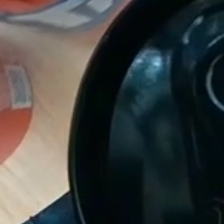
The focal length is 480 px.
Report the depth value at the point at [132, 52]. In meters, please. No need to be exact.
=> Somewhere near 0.09 m.
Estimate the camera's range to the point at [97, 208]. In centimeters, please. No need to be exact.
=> Depth: 8 cm.
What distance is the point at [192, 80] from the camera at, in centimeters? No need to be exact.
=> It's roughly 8 cm from the lens.
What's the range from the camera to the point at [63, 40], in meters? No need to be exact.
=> 0.23 m or so.
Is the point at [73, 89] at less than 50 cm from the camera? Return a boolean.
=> true
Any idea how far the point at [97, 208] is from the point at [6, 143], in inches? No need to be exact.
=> roughly 5 in
